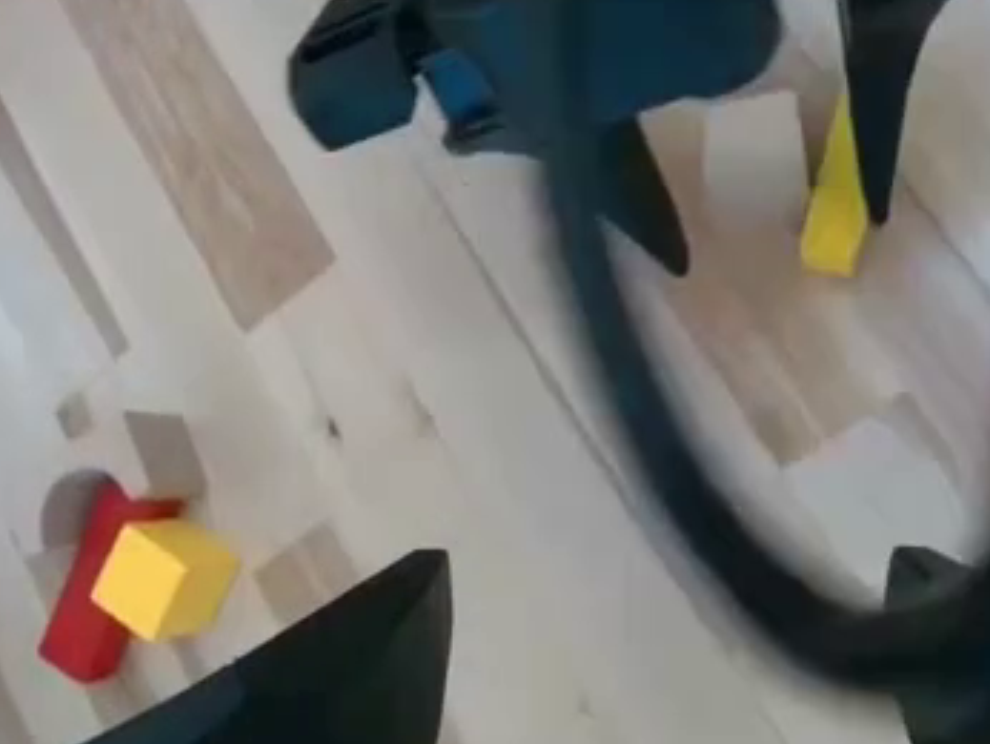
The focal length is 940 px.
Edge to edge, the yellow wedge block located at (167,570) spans 3.9 centimetres.
